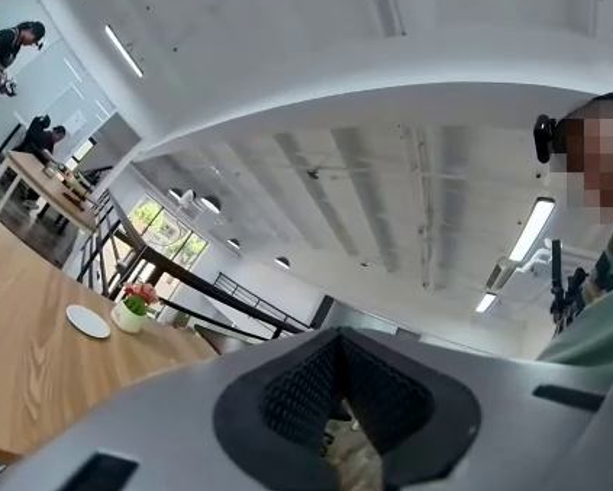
**Question:** how far away is the spot at pixel x=352, y=197 from the camera in this shot
[a] 829 centimeters
[b] 1564 centimeters
[c] 440 centimeters
**Answer:** c

**Question:** What's the distance between the spot at pixel x=352, y=239 and the spot at pixel x=310, y=297?
[a] 58 centimeters
[b] 122 centimeters
[c] 253 centimeters
**Answer:** c

**Question:** camera to the spot at pixel x=352, y=239 distance pls
[a] 194 centimeters
[b] 348 centimeters
[c] 625 centimeters
**Answer:** c

